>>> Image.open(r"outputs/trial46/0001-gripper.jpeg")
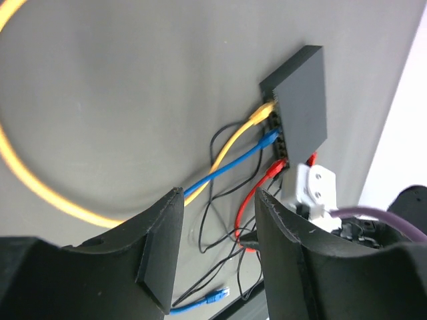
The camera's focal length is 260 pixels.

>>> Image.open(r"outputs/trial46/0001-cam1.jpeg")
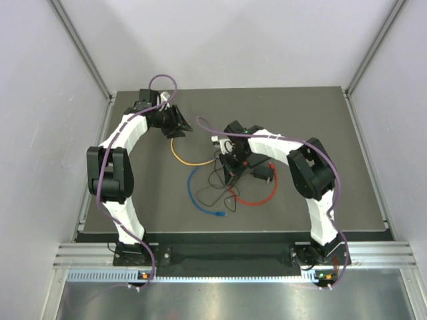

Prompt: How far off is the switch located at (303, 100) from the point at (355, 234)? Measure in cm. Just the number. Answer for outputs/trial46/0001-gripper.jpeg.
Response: 18.2

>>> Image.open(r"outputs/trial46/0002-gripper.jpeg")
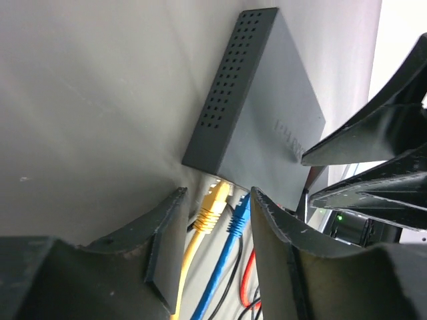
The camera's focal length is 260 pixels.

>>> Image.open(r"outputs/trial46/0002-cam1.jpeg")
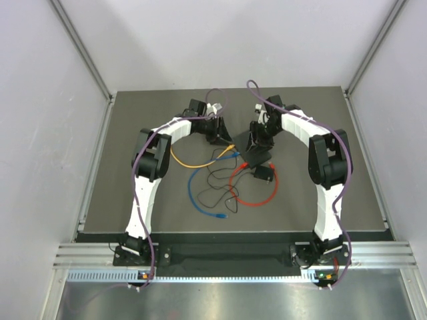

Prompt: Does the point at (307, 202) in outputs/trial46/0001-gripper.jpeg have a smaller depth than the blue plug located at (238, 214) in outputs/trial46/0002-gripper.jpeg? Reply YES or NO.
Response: NO

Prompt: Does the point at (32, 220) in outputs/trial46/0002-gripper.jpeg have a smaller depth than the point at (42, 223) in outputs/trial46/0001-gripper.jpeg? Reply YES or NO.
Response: YES

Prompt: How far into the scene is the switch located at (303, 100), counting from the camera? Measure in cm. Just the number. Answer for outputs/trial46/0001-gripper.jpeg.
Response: 35.5

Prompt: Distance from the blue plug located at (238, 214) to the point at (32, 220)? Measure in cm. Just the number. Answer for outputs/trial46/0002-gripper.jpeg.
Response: 13.3

